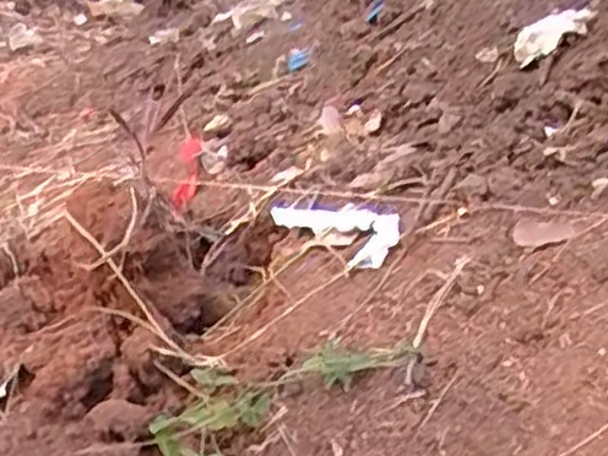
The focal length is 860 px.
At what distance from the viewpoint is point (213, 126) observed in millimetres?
1205

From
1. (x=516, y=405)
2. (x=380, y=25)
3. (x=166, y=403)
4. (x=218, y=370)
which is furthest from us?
(x=380, y=25)

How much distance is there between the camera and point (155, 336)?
789 mm

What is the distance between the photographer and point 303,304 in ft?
2.568

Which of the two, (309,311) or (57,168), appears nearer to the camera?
(309,311)

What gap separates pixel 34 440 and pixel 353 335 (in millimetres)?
301

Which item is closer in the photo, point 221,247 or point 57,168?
point 221,247

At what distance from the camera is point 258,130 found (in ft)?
3.776

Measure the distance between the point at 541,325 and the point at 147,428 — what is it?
335mm

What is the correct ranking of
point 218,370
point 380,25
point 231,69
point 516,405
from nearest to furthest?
point 516,405 < point 218,370 < point 380,25 < point 231,69

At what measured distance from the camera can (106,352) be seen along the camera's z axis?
0.852 metres

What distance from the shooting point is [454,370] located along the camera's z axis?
0.633m

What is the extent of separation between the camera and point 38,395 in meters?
0.805

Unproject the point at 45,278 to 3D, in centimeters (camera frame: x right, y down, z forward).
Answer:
(-34.0, 6.7, 115.4)

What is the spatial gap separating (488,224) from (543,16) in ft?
1.086

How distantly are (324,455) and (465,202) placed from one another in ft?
0.910

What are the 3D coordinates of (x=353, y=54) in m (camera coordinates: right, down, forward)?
(0.069, -0.242, 1.203)

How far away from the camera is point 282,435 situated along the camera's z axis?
2.184ft

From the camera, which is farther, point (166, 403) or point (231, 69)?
point (231, 69)

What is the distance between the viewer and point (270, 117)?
3.873ft

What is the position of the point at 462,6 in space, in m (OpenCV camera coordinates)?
(0.204, -0.285, 1.102)

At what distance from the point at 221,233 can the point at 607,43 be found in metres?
0.463

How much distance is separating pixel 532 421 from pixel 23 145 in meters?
1.156
